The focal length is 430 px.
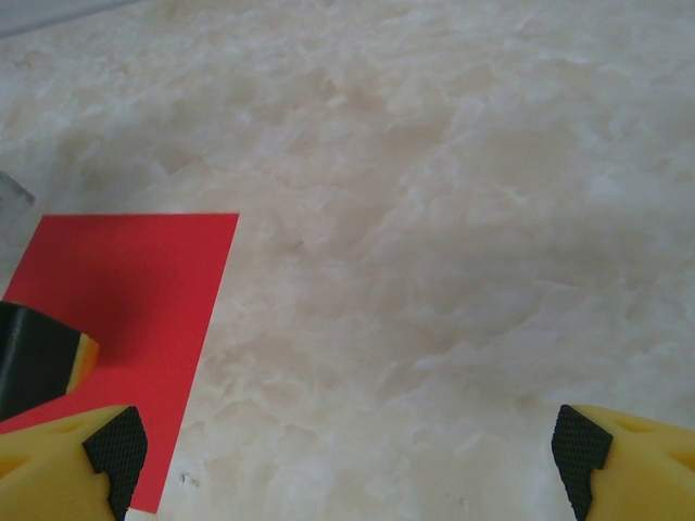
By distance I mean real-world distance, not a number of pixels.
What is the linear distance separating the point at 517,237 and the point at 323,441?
162 mm

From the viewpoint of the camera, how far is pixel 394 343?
0.25 metres

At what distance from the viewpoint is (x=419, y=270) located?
0.856ft

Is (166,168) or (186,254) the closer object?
(186,254)

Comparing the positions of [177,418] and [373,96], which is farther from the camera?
[373,96]

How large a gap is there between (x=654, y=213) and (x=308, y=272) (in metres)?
0.21

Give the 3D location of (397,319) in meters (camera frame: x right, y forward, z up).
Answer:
(0.029, 0.251, -0.032)

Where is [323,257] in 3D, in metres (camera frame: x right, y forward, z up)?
(-0.016, 0.282, 0.005)

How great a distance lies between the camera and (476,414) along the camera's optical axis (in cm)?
21.9

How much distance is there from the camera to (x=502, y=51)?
319 mm

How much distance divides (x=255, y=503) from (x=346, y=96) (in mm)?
290

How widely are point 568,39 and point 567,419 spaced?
317 millimetres

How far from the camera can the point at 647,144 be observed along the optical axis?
25.8cm

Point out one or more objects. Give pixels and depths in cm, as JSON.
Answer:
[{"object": "sheet", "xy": [141, 271], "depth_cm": 31.6}]

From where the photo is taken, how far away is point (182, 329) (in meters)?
0.28

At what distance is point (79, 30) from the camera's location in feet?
1.62

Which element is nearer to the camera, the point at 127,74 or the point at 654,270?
the point at 654,270

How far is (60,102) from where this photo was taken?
1.447ft
